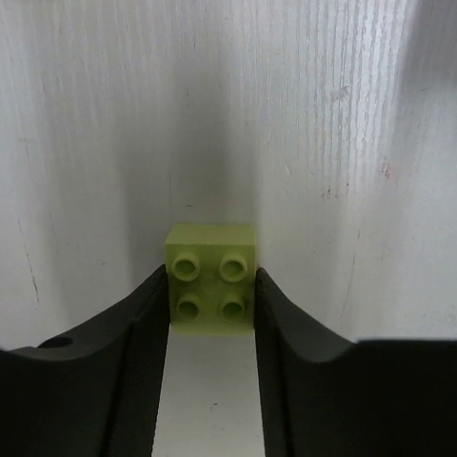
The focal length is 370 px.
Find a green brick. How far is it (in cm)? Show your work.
Position in the image: (210, 259)
Edge pixels: (211, 225), (211, 334)
Size in pixels = 334 − 225 = 109 px
Physical size ≈ 4.1 cm
Distance from the camera = focal length × physical size / size in pixels = 370 × 4.1 / 109 = 13.9 cm
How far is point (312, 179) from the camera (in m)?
0.14
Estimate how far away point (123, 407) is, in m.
0.08
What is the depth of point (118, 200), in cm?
14.3
